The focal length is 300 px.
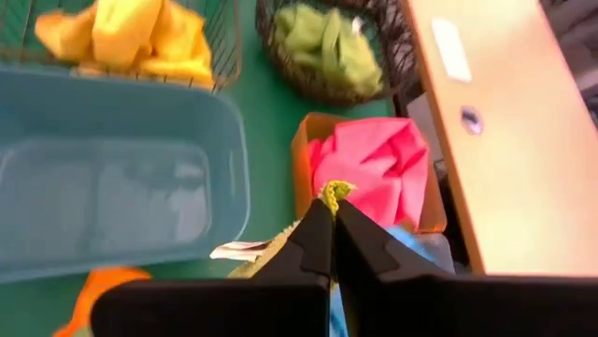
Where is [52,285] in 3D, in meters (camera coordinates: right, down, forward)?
(-0.271, 0.129, 0.331)

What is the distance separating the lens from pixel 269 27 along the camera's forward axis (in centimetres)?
49.5

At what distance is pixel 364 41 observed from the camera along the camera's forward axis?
484 millimetres

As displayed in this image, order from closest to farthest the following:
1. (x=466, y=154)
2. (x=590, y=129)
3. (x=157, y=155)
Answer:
(x=157, y=155), (x=466, y=154), (x=590, y=129)

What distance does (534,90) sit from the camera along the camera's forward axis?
93.6 centimetres

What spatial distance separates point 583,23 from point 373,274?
9.950 feet

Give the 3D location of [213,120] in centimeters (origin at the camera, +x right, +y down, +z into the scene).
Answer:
(-10.9, -6.3, 39.0)

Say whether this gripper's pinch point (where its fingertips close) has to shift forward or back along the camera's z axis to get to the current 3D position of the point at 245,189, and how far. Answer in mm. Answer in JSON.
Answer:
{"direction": "forward", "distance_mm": 227}

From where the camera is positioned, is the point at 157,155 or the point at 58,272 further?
the point at 157,155

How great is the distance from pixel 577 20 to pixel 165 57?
290.9 centimetres

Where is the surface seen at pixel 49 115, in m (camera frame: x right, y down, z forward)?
(-0.280, -0.060, 0.337)

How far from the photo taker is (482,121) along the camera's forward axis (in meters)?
0.757

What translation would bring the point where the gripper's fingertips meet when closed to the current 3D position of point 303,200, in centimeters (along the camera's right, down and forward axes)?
(-0.2, 3.0, 35.2)

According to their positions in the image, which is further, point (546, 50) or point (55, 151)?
point (546, 50)

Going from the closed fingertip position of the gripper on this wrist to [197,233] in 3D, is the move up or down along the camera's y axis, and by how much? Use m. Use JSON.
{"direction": "down", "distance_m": 0.068}

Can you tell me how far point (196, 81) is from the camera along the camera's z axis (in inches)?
15.41

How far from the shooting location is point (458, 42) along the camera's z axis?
2.752 ft

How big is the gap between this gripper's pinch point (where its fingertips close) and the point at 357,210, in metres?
0.018

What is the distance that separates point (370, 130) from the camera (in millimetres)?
494

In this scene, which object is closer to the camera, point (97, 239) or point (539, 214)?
point (97, 239)

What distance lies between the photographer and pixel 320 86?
0.496 metres

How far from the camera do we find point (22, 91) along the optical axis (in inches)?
11.83

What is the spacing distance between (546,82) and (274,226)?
1071 millimetres

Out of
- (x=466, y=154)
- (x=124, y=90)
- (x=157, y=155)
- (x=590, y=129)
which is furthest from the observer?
(x=590, y=129)

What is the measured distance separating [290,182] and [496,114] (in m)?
0.639

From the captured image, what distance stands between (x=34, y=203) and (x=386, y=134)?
1.579 ft

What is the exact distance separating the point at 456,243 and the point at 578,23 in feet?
8.237
